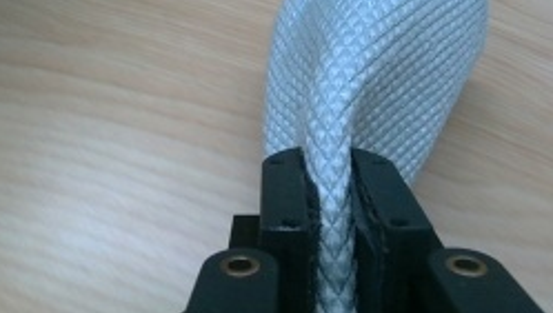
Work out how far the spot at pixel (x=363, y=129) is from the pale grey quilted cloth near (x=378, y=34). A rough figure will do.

About 23 mm

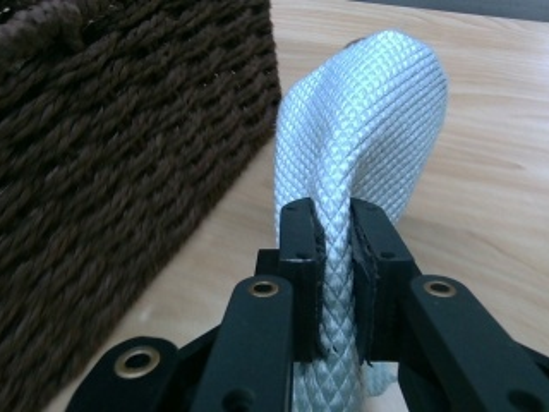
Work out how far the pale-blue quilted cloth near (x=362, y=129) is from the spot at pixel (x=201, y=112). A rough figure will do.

About 108 mm

